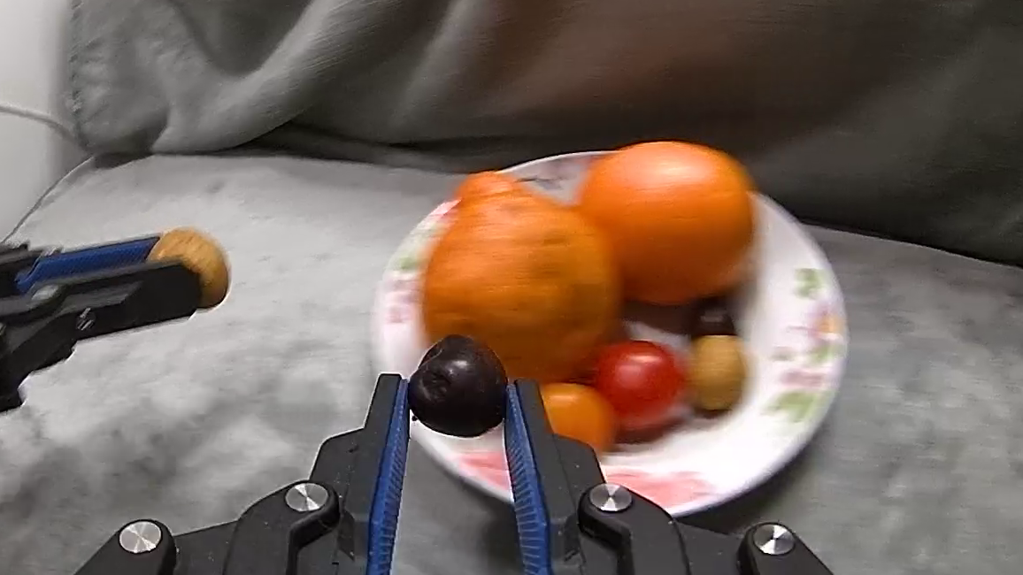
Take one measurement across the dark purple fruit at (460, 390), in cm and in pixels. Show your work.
Real size ≈ 2.2 cm
Edges: (439, 433), (482, 347)
Size in the image = √((482 - 439)² + (433 - 347)²) = 96 px
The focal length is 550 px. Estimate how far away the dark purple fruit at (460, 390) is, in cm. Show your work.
Depth = focal length · real size / size in the image = 550 · 2.2 / 96 = 12.6 cm
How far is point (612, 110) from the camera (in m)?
0.25
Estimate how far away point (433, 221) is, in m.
0.24
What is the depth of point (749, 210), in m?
0.18
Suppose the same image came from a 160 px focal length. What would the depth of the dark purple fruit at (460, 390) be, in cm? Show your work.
Depth = focal length · real size / size in the image = 160 · 2.2 / 96 = 3.7 cm
